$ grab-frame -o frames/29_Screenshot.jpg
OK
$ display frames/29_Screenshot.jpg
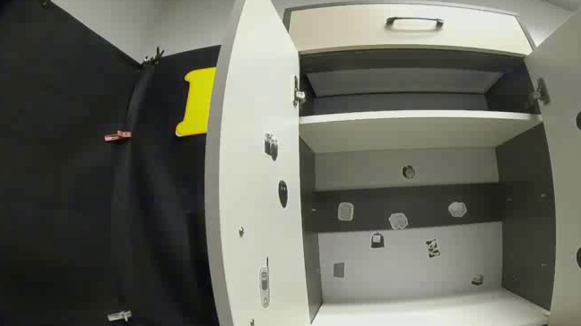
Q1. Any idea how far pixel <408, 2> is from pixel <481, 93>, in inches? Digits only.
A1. 14.4

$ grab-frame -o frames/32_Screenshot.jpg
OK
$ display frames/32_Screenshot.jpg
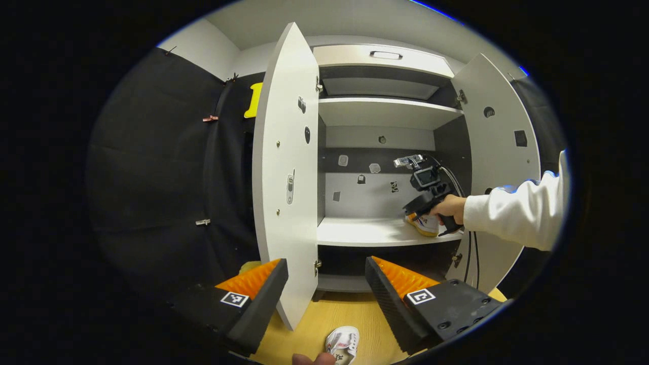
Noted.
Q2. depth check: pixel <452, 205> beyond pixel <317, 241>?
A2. nope

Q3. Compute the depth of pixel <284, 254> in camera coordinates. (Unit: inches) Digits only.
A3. 8.6

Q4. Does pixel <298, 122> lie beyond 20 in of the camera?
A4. nope

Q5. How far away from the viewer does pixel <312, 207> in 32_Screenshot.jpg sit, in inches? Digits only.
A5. 14.9

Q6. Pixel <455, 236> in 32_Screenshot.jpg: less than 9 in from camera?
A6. nope

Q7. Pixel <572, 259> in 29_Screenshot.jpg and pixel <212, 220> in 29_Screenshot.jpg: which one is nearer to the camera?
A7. pixel <212, 220> in 29_Screenshot.jpg

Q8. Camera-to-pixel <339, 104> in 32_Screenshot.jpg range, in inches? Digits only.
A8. 17.4

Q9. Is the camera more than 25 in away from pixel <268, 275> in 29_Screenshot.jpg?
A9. nope

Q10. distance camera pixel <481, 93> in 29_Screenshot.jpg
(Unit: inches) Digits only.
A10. 25.5

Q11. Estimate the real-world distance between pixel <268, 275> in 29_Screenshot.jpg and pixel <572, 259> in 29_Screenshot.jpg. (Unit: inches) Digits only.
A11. 18.7

